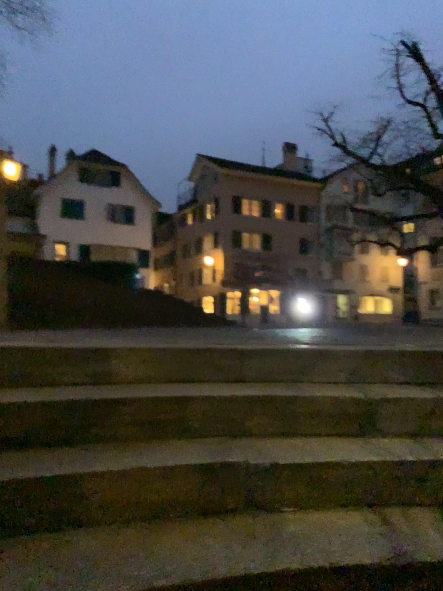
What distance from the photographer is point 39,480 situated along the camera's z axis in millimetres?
1369

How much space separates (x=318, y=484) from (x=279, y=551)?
34 centimetres

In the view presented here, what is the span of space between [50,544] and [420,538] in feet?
3.34

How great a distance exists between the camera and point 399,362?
231 centimetres

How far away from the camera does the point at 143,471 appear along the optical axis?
57.9 inches

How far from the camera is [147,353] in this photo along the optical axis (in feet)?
7.04

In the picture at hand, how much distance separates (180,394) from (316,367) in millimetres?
761

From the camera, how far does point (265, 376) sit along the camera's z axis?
2.23 m

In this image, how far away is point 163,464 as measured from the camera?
4.89 feet

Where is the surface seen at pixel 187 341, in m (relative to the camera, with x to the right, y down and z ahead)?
(-0.15, 0.24, 2.23)

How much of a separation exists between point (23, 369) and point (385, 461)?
136 centimetres

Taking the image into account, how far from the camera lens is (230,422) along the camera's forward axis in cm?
186

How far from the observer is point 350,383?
87.6 inches

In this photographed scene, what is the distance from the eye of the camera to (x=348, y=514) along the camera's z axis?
1.54 metres

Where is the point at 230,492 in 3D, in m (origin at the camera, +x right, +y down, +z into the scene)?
(0.03, 0.63, 1.53)

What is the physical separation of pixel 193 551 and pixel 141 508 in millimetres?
235

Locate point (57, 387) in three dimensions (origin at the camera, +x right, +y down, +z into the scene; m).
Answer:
(-0.57, 0.34, 1.73)

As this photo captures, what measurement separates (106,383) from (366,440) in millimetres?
1012
